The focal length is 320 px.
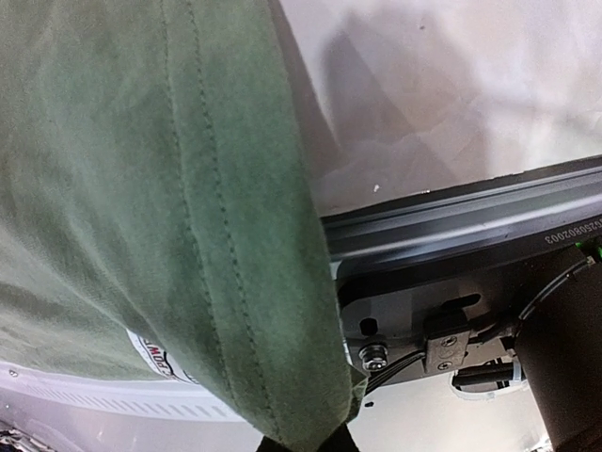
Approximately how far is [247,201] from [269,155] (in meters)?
0.013

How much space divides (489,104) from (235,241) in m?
0.079

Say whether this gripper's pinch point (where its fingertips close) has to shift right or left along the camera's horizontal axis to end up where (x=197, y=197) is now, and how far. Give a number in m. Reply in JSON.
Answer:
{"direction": "left", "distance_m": 0.029}

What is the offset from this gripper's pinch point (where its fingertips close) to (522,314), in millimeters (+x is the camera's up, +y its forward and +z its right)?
(19, 4, 81)

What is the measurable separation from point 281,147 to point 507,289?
98 mm

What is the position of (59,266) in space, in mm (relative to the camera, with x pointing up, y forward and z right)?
(-16, 100, -95)

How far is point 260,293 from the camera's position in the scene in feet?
0.260

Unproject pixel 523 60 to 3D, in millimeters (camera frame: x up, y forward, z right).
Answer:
(45, 66, 61)

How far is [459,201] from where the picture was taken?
0.301ft

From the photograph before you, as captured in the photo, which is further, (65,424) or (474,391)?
(65,424)

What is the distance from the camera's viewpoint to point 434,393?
16.2 centimetres

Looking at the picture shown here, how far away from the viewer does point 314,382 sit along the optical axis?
0.075 metres

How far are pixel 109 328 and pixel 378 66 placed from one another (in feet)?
0.475

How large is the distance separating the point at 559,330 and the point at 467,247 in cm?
4.5

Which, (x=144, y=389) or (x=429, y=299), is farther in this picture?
(x=144, y=389)

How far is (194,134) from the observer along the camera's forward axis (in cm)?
7.6

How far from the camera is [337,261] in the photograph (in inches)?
4.12

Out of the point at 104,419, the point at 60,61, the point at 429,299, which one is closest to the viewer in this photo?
the point at 60,61

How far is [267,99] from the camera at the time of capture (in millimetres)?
73

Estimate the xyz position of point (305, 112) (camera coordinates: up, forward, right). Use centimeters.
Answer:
(2.8, 7.8, 0.1)

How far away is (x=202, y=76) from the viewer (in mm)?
70

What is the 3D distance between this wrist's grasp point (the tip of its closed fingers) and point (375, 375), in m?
0.057

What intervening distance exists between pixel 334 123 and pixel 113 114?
6.0 centimetres

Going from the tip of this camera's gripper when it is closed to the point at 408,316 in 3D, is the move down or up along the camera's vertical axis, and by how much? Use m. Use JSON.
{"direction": "up", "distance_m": 0.018}

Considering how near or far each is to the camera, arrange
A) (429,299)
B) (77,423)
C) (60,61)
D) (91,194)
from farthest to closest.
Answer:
(77,423) → (429,299) → (91,194) → (60,61)

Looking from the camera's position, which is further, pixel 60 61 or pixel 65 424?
pixel 65 424

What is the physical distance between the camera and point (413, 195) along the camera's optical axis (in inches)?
3.59
